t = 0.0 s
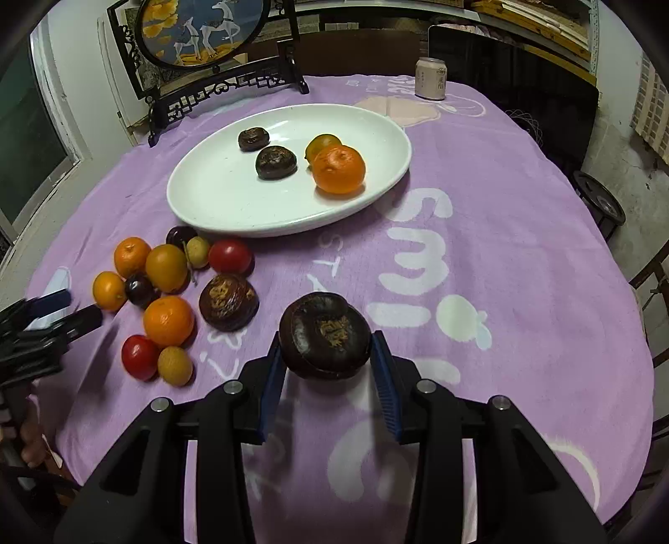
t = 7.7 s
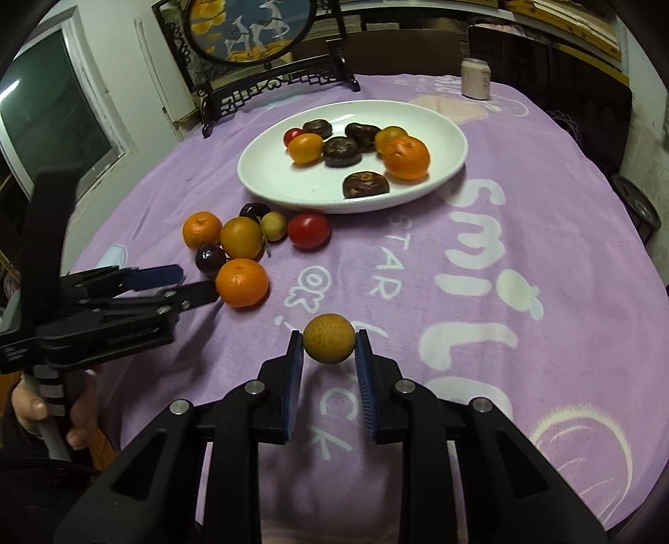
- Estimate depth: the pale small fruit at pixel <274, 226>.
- 20.8 centimetres from the camera.
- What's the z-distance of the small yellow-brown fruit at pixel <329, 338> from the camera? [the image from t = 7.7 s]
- Somewhere near 10.9 centimetres.
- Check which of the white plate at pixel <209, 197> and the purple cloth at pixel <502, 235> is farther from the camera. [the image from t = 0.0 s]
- The white plate is the more distant one.
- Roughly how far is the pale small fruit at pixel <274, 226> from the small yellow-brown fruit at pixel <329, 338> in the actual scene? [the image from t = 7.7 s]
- 12.8 centimetres or so.
